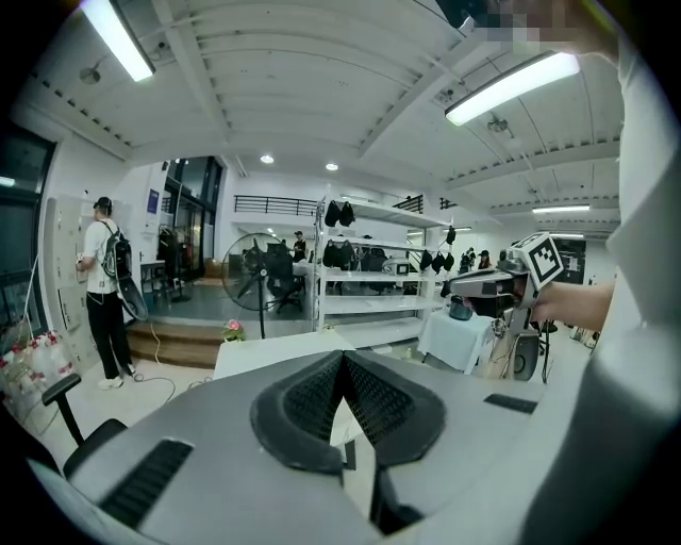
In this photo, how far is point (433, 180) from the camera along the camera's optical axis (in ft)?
8.853

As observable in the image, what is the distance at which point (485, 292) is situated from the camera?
7.50 inches

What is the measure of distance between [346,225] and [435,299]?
207.9 centimetres

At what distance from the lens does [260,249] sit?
146.5cm

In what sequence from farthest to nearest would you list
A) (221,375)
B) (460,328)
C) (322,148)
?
(322,148), (460,328), (221,375)

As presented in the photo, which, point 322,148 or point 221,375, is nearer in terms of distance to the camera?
point 221,375

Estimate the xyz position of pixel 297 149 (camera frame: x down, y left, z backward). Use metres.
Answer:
(-1.734, 0.624, -1.901)

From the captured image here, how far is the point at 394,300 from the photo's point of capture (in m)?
2.334

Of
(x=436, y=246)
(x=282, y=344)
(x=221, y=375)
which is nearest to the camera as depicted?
(x=221, y=375)

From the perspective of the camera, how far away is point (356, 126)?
64.84 inches

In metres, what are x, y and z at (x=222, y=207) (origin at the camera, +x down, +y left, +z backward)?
(-2.401, 4.347, -4.871)

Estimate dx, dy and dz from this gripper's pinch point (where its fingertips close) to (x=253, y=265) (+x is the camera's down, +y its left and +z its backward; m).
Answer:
(-0.122, 0.883, -1.375)

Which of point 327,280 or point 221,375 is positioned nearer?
point 221,375

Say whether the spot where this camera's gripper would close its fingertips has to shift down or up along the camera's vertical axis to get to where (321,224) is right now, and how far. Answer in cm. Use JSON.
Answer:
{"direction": "up", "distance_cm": 58.1}

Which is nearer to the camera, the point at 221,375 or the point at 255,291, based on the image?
the point at 221,375

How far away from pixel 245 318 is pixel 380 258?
8.560 ft

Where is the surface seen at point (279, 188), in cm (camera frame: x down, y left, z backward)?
(-318.0, 237.0, -549.0)

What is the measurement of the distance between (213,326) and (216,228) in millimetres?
4837

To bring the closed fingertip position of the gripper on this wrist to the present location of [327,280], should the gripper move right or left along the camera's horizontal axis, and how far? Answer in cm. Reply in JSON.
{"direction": "left", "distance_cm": 16.1}

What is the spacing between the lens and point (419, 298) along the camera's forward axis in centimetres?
258.9

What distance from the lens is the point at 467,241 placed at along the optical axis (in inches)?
207.87

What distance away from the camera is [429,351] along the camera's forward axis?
169.6 centimetres

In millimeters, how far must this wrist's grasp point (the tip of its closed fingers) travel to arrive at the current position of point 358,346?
2075

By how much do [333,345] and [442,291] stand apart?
2.095 m

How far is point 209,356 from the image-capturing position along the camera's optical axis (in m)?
1.410

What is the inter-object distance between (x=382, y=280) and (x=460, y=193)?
3138 mm

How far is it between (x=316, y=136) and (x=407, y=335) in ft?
10.457
